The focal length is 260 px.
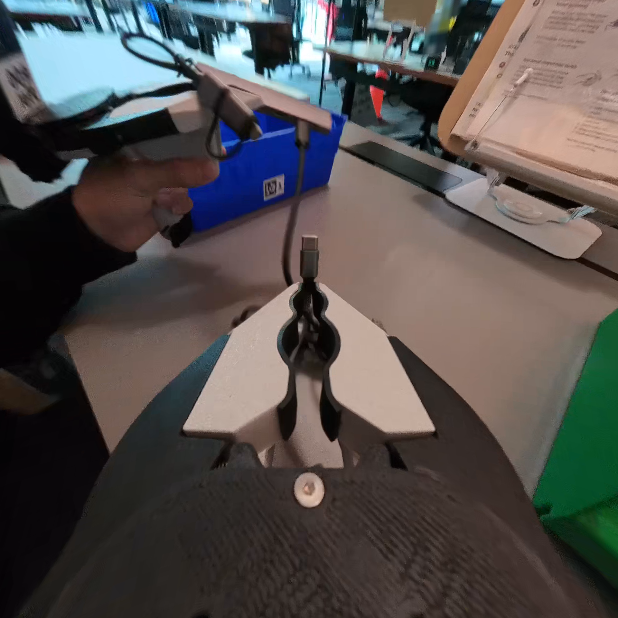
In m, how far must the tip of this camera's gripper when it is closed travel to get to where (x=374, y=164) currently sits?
0.536

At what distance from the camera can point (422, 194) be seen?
486 mm

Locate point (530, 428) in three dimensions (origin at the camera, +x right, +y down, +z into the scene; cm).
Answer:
(18.9, 10.2, 22.1)

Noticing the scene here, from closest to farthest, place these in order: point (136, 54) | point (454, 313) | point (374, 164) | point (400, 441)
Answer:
point (400, 441), point (136, 54), point (454, 313), point (374, 164)

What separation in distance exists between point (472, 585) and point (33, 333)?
1.122 feet

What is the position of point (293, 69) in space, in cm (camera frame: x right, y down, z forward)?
(-29.4, -442.6, 478.8)

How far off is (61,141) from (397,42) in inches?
100.17

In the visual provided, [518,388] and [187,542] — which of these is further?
[518,388]

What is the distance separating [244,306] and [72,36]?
171.8cm

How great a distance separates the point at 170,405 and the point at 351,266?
296mm

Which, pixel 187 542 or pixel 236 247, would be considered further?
pixel 236 247

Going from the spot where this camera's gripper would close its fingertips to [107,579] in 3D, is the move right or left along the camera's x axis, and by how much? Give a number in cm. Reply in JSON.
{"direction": "left", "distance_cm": 3.0}

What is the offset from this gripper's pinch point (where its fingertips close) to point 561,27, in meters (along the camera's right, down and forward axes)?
(0.301, -0.321, 0.157)

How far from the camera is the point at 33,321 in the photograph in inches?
9.13

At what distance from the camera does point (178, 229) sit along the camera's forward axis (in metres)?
0.262

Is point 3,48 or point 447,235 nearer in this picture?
point 3,48

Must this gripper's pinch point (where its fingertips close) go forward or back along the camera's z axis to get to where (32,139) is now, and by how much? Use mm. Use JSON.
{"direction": "forward", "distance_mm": 31}

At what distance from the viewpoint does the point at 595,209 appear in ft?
1.054

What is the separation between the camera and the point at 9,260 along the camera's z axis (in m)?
0.205

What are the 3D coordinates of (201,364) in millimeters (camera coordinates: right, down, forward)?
(-34, 18, 82)

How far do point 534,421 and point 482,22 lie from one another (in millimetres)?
3226

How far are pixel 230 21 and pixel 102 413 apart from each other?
11.362ft

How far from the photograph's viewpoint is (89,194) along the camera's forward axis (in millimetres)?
205

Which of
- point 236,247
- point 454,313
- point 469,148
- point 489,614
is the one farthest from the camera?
point 469,148

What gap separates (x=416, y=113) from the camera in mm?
3587

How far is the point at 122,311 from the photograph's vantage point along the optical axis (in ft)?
0.868

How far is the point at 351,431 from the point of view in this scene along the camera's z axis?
0.227ft
